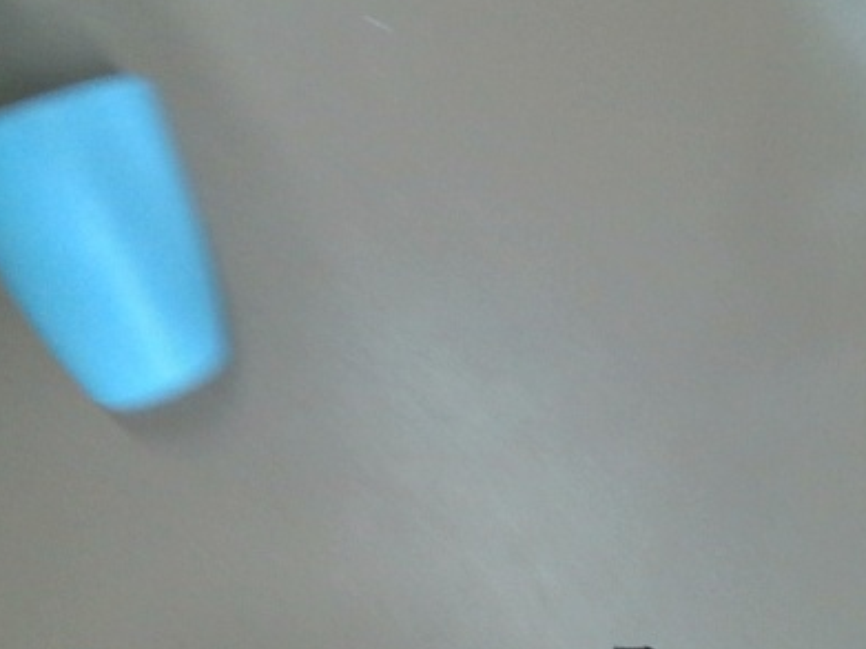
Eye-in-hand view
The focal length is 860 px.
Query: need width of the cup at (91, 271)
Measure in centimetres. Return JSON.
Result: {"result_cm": 7.6}
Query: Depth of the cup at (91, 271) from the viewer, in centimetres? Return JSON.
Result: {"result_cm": 31.7}
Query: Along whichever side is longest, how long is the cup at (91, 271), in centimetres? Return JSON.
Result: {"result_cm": 12.0}
